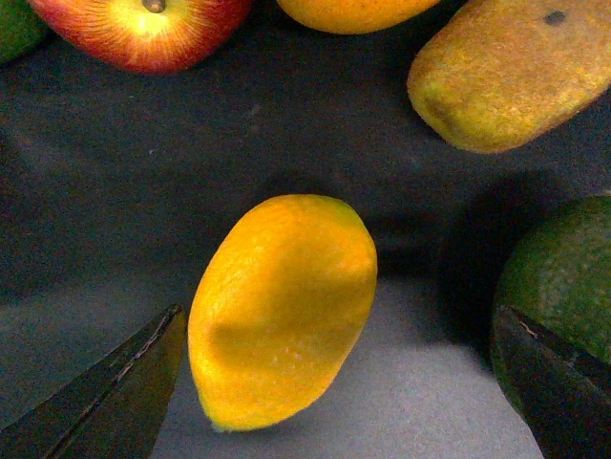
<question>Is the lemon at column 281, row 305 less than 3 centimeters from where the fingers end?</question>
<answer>yes</answer>
